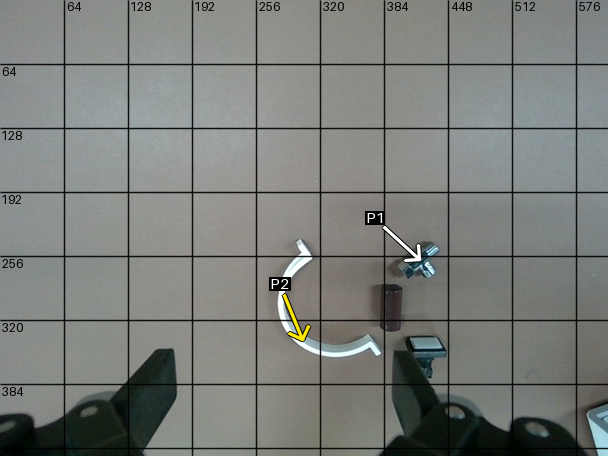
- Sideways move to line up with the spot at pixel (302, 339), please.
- Right: 0.3 centimetres.
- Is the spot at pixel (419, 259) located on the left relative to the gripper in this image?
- No.
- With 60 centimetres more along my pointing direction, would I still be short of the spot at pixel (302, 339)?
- No.
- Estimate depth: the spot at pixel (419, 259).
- 50.5 centimetres.
